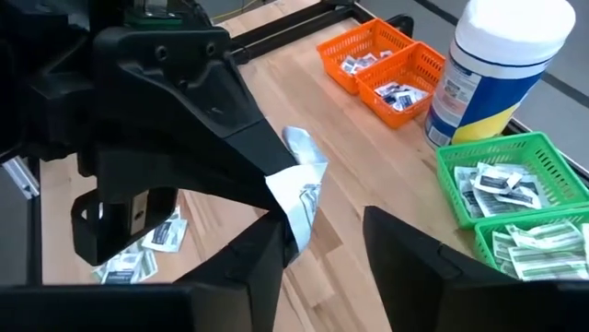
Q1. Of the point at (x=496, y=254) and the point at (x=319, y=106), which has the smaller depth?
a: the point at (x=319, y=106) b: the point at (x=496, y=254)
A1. b

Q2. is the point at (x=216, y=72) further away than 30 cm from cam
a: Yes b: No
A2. b

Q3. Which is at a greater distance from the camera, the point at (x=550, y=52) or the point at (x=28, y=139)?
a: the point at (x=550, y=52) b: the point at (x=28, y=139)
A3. a

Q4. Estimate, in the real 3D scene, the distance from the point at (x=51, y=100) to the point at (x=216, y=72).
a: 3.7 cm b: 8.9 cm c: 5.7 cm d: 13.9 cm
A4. c

